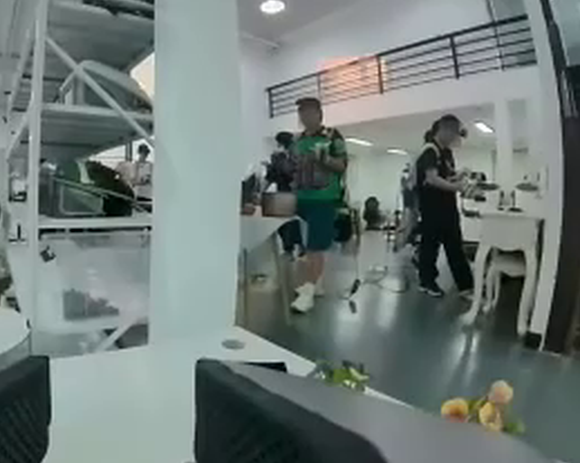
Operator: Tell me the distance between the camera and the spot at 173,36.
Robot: Roughly 1.035 m.
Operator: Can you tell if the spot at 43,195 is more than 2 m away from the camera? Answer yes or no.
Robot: No.
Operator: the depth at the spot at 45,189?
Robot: Roughly 1.039 m.
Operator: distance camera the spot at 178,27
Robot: Roughly 1.010 m.
